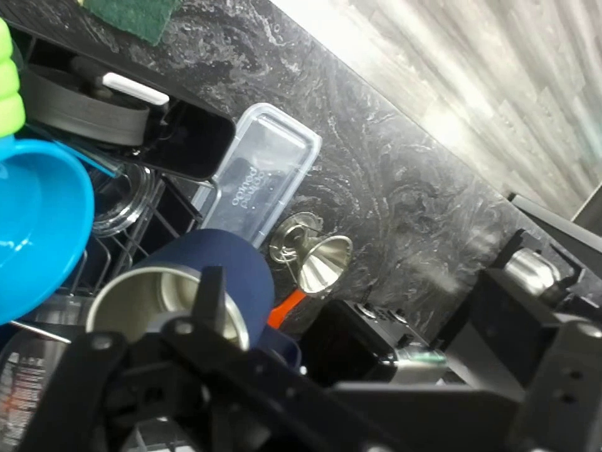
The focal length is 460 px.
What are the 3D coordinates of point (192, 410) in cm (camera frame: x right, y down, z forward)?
(-2.7, 4.6, 11.4)

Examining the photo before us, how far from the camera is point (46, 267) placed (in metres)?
0.312

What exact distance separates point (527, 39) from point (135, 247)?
2.616 m

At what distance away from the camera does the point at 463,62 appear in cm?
225.4

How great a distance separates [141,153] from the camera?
34.0 cm

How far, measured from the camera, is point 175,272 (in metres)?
0.234

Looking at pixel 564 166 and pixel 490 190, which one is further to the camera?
pixel 564 166

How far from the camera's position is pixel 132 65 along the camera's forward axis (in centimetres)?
33.8

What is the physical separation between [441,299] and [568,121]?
2.716 meters

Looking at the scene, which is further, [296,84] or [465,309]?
[465,309]

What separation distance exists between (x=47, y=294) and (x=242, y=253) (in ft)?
0.462

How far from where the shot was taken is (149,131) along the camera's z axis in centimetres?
31.8

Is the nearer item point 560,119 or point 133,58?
point 133,58

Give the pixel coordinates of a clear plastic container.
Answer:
(274, 150)

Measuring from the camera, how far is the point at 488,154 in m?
2.958

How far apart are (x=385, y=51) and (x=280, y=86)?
143.8 centimetres

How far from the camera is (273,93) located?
581mm

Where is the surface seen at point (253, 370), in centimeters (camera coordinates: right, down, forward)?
(-0.9, 2.9, 9.1)
